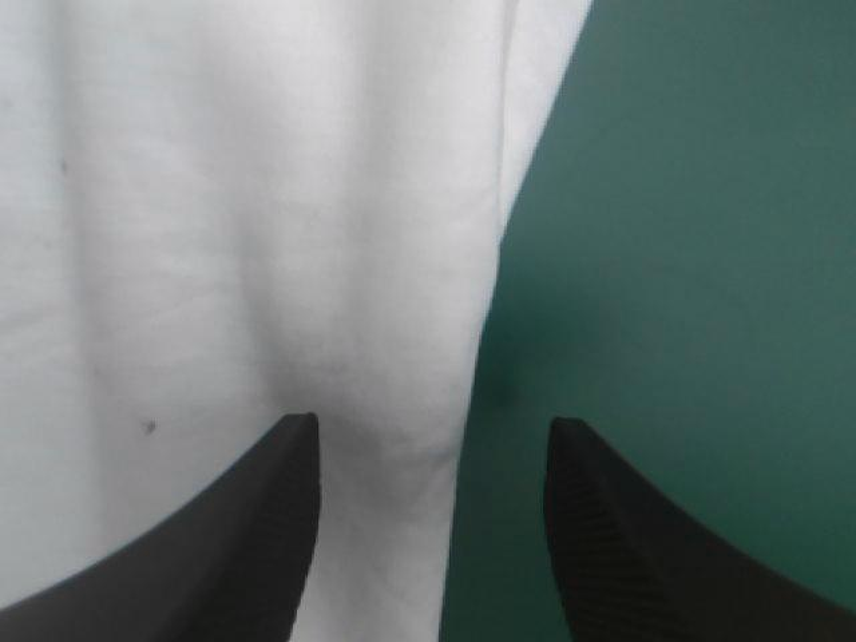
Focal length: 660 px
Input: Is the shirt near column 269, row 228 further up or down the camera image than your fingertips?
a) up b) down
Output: a
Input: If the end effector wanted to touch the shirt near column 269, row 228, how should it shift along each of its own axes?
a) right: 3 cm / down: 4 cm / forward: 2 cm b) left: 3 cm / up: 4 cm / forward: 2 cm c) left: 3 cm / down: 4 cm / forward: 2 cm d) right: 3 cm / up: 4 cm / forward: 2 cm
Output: b
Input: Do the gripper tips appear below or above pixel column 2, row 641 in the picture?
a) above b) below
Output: a
